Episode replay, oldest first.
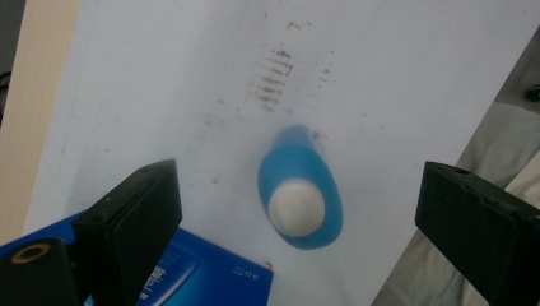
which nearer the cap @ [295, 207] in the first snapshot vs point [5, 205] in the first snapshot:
the cap @ [295, 207] in the first snapshot
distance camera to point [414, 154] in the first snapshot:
327 millimetres
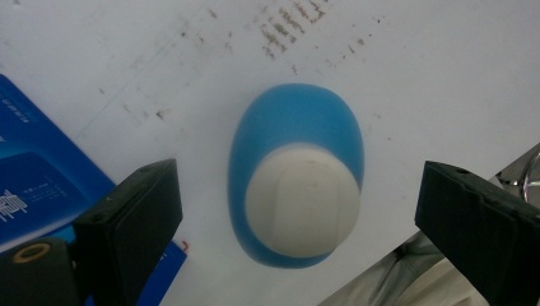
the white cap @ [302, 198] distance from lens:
70 millimetres
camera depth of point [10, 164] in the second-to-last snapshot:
400 millimetres
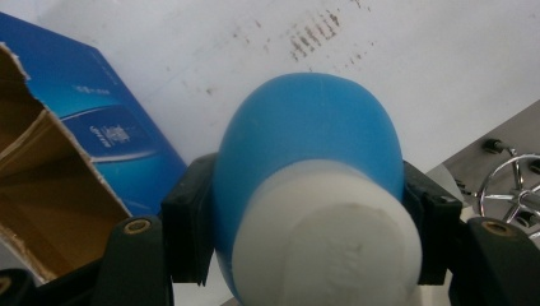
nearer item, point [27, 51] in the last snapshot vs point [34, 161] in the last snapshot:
point [27, 51] in the last snapshot
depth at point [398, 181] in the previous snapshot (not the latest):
270 millimetres
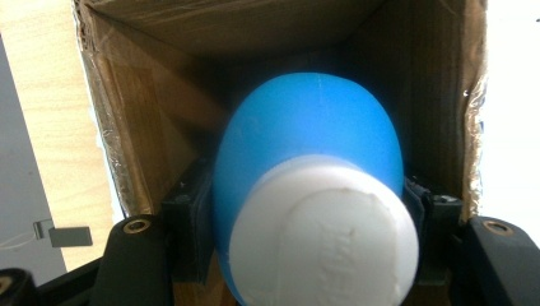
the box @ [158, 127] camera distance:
99 millimetres
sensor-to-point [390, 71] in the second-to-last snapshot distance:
355 millimetres
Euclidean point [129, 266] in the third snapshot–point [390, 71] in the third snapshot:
372 millimetres
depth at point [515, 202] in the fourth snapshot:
234 millimetres
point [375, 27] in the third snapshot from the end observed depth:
243 millimetres
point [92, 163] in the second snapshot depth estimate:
267 millimetres
